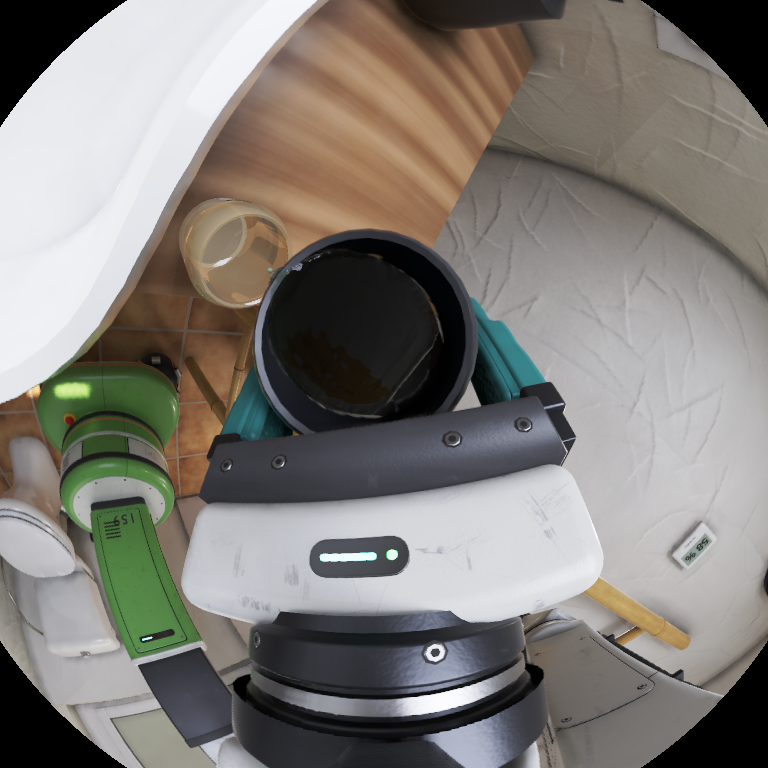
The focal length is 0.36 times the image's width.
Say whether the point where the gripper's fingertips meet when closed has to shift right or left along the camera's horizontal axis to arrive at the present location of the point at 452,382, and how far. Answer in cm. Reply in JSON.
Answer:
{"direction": "right", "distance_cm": 3.1}

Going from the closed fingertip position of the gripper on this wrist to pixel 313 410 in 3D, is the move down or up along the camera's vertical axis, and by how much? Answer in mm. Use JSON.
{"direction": "down", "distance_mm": 39}

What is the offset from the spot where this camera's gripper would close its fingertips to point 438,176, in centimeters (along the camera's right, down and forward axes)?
(5.9, -17.9, 6.8)

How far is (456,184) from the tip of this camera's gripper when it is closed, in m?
0.22

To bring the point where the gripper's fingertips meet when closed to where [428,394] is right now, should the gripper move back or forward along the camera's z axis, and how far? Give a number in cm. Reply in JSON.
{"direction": "forward", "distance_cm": 2.8}

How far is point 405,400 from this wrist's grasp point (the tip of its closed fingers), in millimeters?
55

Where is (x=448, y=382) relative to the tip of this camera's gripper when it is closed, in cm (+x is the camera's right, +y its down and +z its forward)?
(3.8, 2.6, -0.9)

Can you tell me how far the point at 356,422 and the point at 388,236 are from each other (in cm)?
9.9

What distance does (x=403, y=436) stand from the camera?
0.214 ft

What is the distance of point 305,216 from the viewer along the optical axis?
171mm

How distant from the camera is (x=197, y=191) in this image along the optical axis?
0.11 m

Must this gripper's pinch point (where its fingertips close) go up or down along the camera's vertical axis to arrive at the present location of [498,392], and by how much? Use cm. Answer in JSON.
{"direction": "down", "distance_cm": 3.0}

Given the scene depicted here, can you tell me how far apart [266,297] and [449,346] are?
0.347 feet

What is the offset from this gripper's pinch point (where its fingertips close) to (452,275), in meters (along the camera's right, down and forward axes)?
(0.027, -0.008, -0.068)

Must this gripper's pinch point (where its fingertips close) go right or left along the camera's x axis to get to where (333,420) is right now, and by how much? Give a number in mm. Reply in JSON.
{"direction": "left", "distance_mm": 19}

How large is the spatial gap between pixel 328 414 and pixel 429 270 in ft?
0.27

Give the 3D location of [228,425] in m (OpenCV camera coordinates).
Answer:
(-0.060, 0.016, 0.095)

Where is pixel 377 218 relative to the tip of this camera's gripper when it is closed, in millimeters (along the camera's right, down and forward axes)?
(-1, -116, 61)

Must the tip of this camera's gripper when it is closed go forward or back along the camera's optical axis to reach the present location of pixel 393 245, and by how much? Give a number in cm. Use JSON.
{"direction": "back", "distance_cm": 6.1}

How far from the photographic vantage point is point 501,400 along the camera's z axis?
85mm
